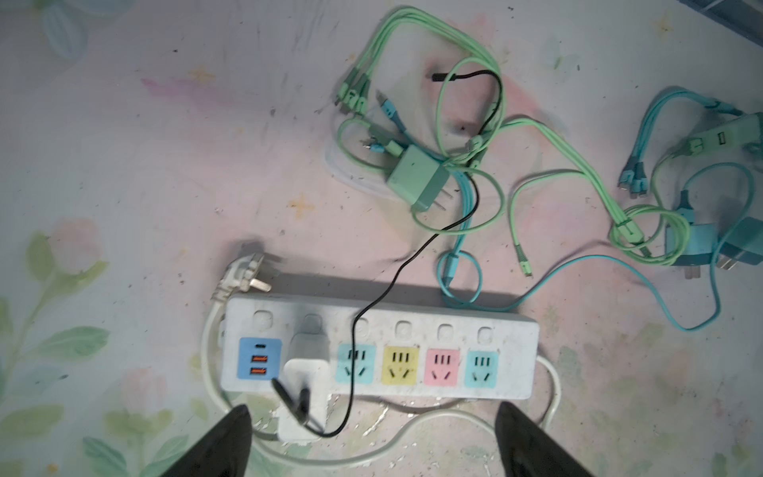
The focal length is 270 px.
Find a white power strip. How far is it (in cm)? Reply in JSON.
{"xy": [425, 350], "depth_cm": 25.5}
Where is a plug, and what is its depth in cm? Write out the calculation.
Location: (419, 176)
Edges: (407, 202), (437, 162)
Span in the image = √((437 - 407)² + (202 - 162)²) = 50 px
Physical span ≈ 4.4 cm
Distance = focal length · physical span / span in the image = 270 · 4.4 / 50 = 23.8 cm
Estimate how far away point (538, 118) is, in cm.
29.6
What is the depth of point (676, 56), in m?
0.32
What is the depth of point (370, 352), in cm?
24.6
